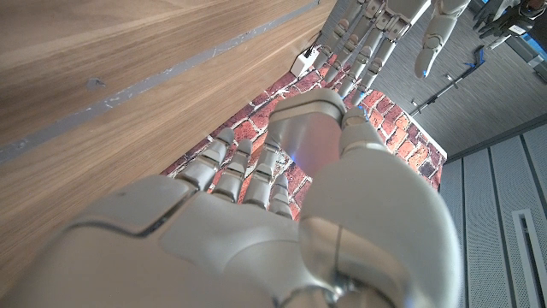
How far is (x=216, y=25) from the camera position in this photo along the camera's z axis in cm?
29.4

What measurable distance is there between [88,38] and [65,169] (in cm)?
16.8

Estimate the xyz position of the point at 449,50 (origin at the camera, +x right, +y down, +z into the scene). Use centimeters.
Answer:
(133.8, -79.3, 147.4)

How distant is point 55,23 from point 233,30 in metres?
0.24

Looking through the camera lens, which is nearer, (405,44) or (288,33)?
(288,33)

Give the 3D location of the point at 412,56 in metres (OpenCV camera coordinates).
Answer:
(1.161, -0.821, 1.626)

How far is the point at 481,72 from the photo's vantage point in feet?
4.71

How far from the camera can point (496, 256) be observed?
3.758 ft

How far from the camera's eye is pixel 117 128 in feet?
0.88

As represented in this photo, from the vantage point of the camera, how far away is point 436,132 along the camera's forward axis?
1865 mm

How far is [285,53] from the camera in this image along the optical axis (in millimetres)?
636

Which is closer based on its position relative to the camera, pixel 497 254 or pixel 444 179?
pixel 497 254

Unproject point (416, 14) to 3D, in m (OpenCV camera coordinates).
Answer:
(0.173, -0.166, 0.234)

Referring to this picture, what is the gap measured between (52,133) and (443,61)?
86.10 inches

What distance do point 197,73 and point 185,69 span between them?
0.03 m

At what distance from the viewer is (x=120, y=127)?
271mm

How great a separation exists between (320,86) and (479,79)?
4.962 ft

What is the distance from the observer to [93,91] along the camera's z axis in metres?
0.21

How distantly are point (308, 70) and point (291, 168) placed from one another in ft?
1.65

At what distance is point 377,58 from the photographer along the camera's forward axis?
10.58 inches

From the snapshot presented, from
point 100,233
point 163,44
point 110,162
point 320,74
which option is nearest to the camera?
point 100,233

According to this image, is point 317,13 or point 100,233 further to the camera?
point 317,13

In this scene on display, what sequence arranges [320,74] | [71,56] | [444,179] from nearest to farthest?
[71,56] → [320,74] → [444,179]
